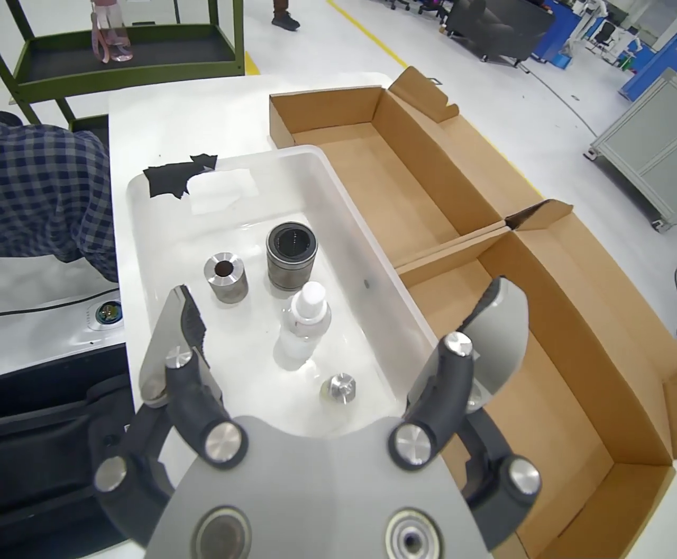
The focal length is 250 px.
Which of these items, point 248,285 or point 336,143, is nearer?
point 248,285

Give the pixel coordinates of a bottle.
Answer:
[303, 323]

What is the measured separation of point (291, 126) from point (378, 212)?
0.702ft

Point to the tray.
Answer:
(274, 154)

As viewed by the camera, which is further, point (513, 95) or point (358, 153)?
point (513, 95)

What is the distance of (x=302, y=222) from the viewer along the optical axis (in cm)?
35.5

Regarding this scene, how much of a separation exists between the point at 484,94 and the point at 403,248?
109.56 inches

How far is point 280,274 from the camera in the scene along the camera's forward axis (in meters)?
0.263

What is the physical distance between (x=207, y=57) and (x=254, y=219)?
2.954 ft

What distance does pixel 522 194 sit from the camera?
487 millimetres

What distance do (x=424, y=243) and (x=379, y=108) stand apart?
11.04 inches

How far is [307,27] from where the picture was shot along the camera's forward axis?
222.2cm

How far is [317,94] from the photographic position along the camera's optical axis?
1.327ft

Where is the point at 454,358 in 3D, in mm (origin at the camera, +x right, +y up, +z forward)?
(39, -30, 79)

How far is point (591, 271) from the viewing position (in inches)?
15.91

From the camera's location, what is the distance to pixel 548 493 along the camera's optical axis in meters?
0.236

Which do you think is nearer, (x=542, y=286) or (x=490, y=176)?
(x=542, y=286)

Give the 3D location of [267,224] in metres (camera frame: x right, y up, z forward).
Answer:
(-0.086, 0.054, 0.342)

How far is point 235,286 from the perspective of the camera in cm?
25.0
